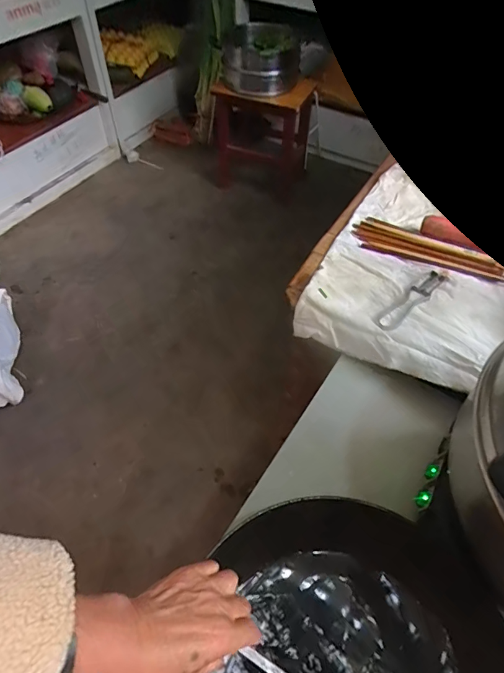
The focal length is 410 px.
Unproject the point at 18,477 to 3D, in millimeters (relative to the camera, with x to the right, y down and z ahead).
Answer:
(-639, 387, 1122)

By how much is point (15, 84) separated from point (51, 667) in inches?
75.70

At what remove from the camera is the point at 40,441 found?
3.861ft

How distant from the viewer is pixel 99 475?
109.8 centimetres

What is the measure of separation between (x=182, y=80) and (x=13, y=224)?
43.50 inches

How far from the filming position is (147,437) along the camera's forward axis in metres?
1.18

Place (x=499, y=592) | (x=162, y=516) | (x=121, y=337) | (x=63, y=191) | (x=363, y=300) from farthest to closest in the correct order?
1. (x=63, y=191)
2. (x=121, y=337)
3. (x=162, y=516)
4. (x=363, y=300)
5. (x=499, y=592)

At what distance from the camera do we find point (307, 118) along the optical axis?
1.81 metres

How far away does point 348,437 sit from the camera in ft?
1.83

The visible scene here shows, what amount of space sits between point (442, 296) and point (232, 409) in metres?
0.73

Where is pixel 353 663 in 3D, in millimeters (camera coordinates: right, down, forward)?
(97, 313, 394)

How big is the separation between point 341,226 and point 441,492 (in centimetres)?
48.1

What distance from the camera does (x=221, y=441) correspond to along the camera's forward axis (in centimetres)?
116.1

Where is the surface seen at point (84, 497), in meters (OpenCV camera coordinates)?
(-0.434, 0.417, 1.062)

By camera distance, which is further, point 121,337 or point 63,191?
point 63,191

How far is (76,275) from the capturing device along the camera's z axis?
4.902 feet

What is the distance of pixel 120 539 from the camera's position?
1.03 meters

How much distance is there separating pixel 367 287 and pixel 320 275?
77 millimetres

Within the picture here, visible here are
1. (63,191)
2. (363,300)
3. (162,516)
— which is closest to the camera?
(363,300)

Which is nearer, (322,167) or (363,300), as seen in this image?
(363,300)

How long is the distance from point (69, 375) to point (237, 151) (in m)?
1.26

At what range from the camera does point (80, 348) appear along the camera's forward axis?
1.37 metres

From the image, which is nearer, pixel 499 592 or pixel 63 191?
pixel 499 592
